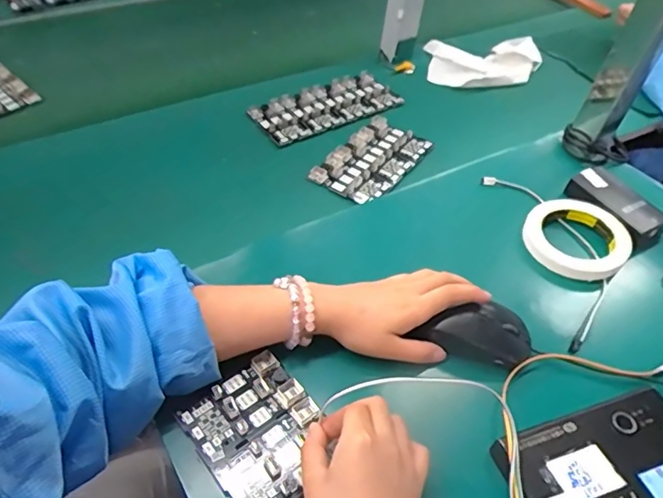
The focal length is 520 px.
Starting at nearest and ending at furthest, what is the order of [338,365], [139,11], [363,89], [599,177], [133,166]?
1. [338,365]
2. [599,177]
3. [133,166]
4. [363,89]
5. [139,11]

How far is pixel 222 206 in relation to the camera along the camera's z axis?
71.2 centimetres

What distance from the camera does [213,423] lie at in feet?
1.35

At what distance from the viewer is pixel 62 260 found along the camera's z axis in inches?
24.50

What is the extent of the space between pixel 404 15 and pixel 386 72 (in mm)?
89

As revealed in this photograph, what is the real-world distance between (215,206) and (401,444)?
445 millimetres

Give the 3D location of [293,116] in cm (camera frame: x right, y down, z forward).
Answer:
(-5.7, -19.4, 75.4)

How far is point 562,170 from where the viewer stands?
2.307 ft

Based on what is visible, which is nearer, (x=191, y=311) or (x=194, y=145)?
(x=191, y=311)

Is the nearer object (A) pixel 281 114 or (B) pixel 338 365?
(B) pixel 338 365

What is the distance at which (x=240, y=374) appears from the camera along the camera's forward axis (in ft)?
1.46

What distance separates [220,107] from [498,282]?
46.0 centimetres

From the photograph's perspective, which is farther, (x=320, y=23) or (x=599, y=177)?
(x=320, y=23)

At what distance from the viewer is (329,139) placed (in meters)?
0.73

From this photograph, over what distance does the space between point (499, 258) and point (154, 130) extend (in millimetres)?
501

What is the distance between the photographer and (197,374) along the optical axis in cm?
40.8

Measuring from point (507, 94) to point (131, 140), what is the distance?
0.59 m

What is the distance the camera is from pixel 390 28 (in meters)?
0.84

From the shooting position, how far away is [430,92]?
847 millimetres

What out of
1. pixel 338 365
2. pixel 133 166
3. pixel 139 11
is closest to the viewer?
pixel 338 365

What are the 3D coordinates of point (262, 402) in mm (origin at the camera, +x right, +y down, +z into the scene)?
(-58, 128, 430)

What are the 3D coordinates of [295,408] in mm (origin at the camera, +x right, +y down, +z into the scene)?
(-30, 132, 428)

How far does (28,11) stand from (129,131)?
0.46 metres
